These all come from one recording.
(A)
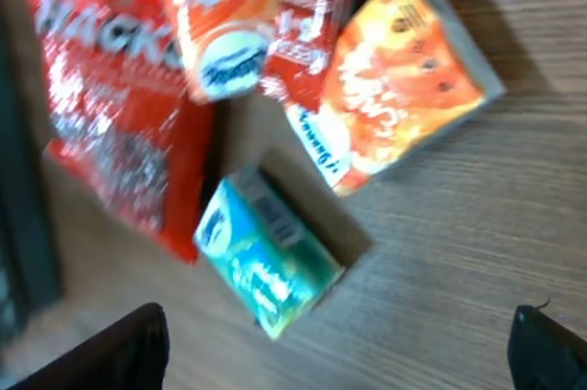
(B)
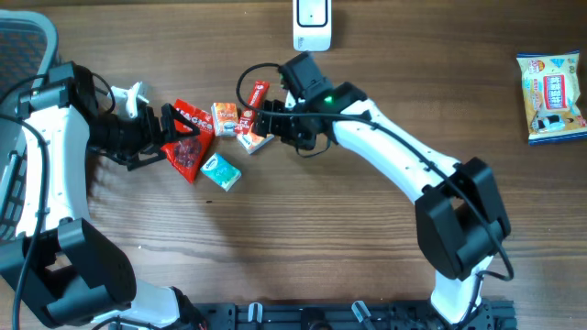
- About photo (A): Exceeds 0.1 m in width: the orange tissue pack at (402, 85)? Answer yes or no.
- no
